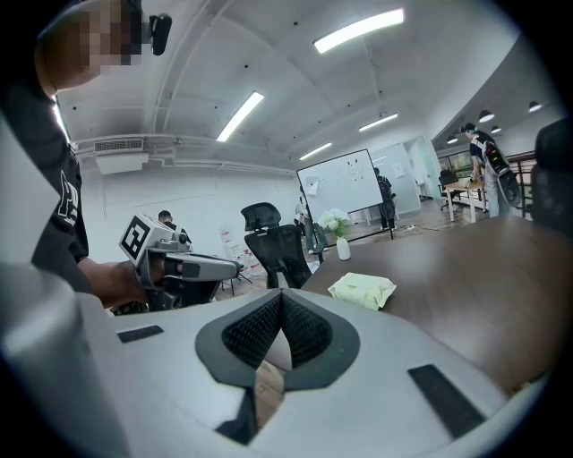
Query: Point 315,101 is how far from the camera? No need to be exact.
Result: 280 cm.
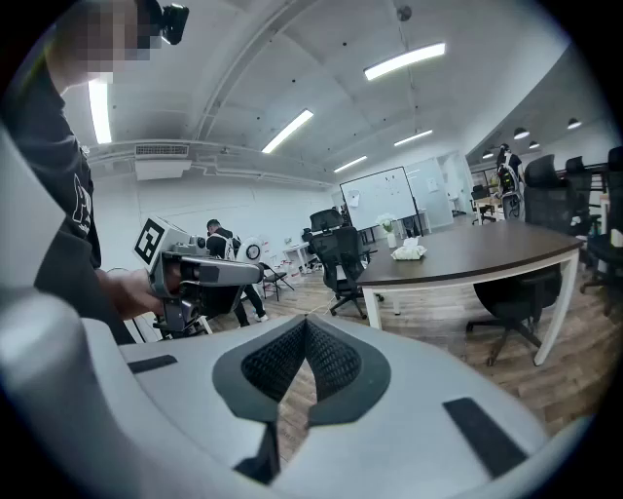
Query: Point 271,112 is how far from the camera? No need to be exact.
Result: 239 cm.
